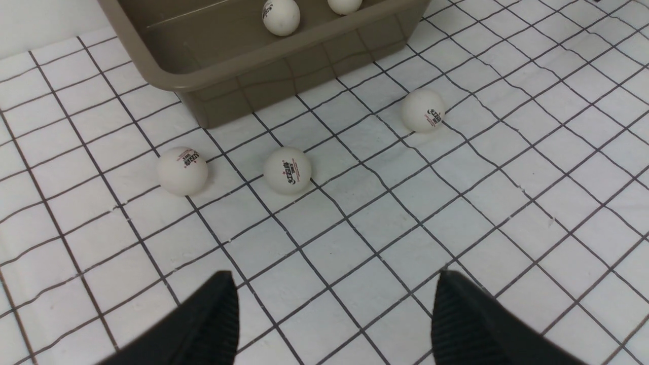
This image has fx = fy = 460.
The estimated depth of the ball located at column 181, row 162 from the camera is 36.2 cm.
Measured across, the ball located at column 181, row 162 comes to 3.8 cm.
